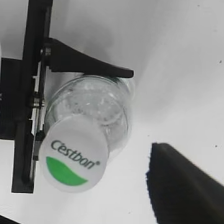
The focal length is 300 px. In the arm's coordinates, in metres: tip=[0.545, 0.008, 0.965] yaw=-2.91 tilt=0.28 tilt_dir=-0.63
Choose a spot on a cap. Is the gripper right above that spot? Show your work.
Cap: pixel (72, 156)
Going straight down, the gripper lands at: (76, 154)
Offset right in the picture ≈ -0.002 m
Offset up in the picture ≈ -0.001 m
Picture right, in the arm's axes = (cos(yaw), sin(yaw)) = (cos(-2.91), sin(-2.91)) = (-0.973, -0.230)
Picture up, in the arm's axes = (-sin(yaw), cos(yaw)) = (0.230, -0.973)
Move = offset right * picture right + offset up * picture up = -0.002 * (-0.973, -0.230) + (-0.001) * (0.230, -0.973) = (0.002, 0.001) m
New position = tip + move = (0.545, 0.008) + (0.002, 0.001) = (0.547, 0.009) m
Distance to move = sqrt(0.002^2 + 0.001^2) = 0.002 m
Lined up (within 0.02 m)? 0.002 < 0.02, so yes
